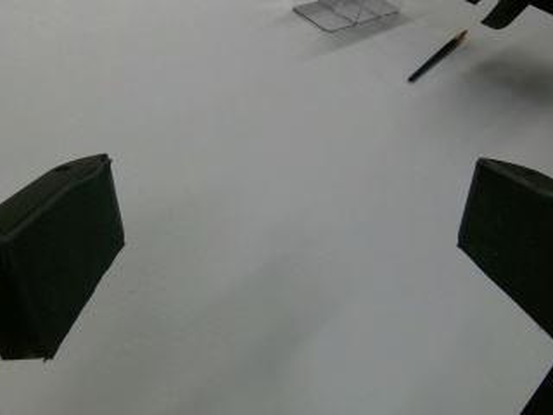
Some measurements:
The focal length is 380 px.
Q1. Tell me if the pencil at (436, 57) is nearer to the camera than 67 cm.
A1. Yes.

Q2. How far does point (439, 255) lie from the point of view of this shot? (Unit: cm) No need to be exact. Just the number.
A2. 23

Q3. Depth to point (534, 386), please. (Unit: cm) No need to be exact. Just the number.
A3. 19

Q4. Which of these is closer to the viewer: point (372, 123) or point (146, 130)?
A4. point (146, 130)

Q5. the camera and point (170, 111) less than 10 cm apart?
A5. No.

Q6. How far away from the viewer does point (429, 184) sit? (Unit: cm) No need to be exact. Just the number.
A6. 27

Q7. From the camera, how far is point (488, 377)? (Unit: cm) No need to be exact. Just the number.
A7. 19

